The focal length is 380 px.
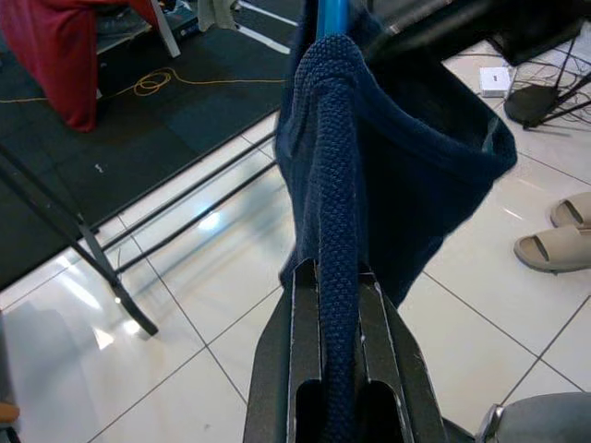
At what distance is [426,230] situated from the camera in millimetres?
149

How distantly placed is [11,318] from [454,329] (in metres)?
1.142

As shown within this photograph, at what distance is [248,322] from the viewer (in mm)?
908

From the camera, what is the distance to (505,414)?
1.504ft

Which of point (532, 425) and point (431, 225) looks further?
point (532, 425)

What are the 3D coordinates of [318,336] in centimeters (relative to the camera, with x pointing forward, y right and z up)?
(7.0, 0.4, -2.2)

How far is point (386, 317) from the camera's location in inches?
2.96

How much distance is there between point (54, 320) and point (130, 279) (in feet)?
0.703

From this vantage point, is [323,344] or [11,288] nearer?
[323,344]

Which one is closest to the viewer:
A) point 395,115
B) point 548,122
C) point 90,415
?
point 395,115

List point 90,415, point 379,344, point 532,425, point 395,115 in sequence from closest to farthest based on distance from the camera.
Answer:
point 379,344, point 395,115, point 532,425, point 90,415

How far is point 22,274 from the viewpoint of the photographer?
3.603ft

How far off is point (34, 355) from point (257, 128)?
933mm

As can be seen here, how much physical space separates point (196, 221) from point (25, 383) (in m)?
0.564

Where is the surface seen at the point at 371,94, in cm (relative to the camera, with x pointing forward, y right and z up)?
(10.8, 2.1, 3.6)

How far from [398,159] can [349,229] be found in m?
0.055

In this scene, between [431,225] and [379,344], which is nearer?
[379,344]

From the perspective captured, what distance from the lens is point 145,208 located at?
1179mm

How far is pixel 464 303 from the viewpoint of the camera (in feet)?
2.909

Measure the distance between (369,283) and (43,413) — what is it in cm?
104.8

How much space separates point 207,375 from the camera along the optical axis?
84.5cm

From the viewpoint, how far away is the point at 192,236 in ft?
3.568

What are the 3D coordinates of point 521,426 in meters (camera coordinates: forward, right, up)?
(0.406, 0.244, -0.227)
